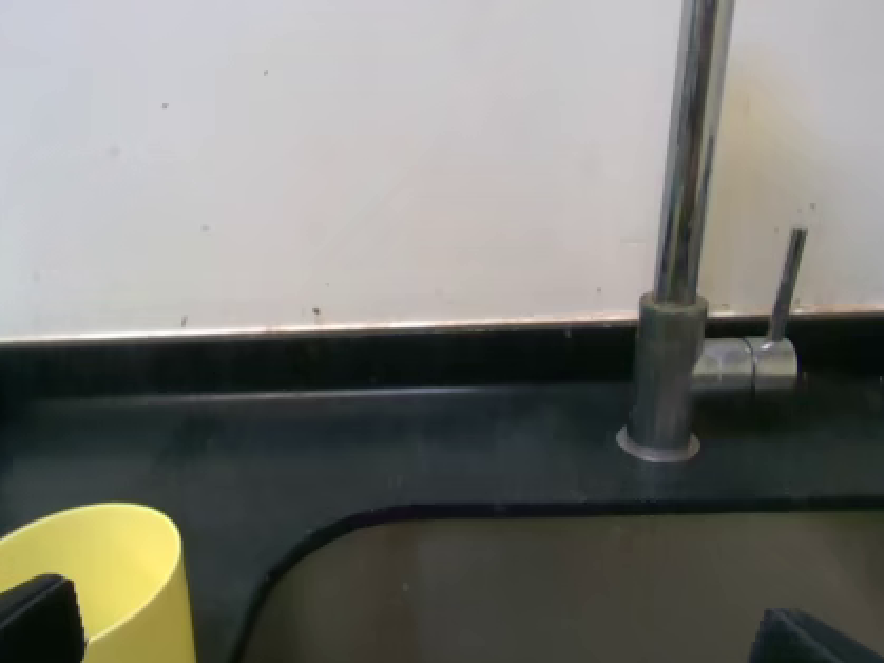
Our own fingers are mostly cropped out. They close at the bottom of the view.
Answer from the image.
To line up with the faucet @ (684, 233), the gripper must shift right.
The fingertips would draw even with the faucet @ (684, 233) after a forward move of 29 cm.
